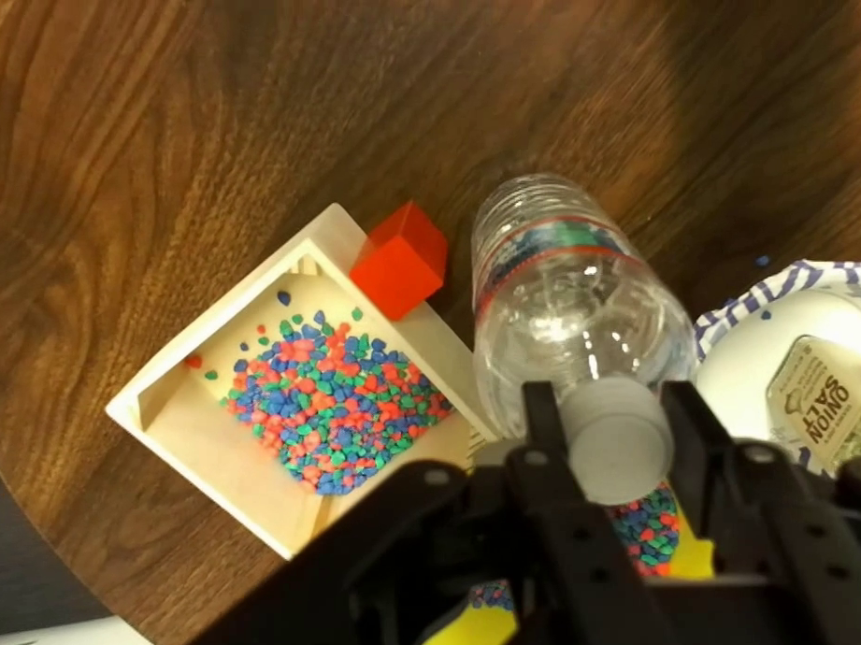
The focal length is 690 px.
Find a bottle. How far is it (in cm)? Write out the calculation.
Pixel: (584, 328)
Endpoints: (487, 411), (654, 273)
Size in pixels = √((654 − 487)² + (411 − 273)²) = 217 px
Physical size ≈ 6.2 cm
Depth = focal length × physical size ÷ size in pixels = 690 × 6.2 ÷ 217 = 19.7 cm
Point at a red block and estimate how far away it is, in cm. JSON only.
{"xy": [397, 272], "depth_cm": 29.1}
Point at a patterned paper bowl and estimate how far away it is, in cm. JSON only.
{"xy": [851, 302], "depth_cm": 35.8}
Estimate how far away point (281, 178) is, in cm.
33.3
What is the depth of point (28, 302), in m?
0.360
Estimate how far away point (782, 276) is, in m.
0.317
